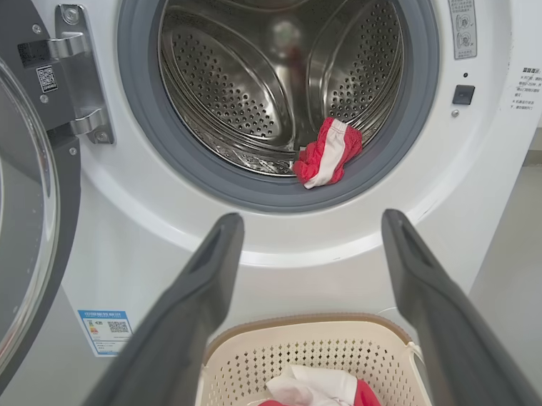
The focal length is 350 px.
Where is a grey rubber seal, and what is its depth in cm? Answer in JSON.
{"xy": [258, 192], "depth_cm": 43.7}
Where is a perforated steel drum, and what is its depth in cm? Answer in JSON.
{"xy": [280, 46], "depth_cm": 68.0}
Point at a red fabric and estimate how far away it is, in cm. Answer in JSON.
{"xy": [305, 167], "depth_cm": 46.1}
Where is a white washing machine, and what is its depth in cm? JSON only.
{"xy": [121, 55], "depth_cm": 33.7}
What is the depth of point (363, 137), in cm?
47.6
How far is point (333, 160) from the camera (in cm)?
45.9
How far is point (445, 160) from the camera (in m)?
0.431
